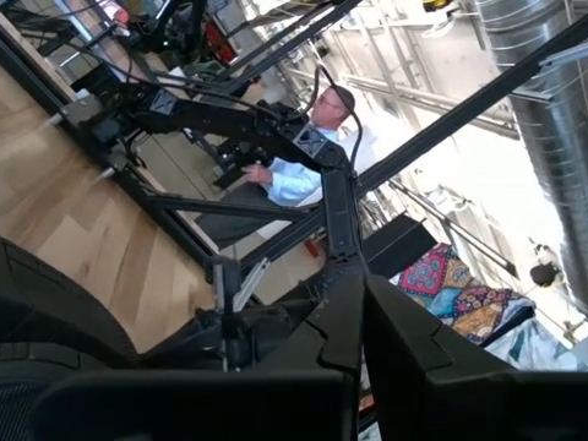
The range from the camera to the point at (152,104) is 67.6 centimetres.
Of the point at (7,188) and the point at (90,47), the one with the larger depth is the point at (90,47).
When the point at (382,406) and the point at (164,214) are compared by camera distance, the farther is the point at (164,214).
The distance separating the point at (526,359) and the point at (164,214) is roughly 202.6 centimetres.
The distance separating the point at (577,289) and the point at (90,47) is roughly 384.1 centimetres.
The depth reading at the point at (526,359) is 196.3 centimetres.
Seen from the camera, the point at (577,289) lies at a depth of 320.4 centimetres.
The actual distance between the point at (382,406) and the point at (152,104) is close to 68.4 centimetres.
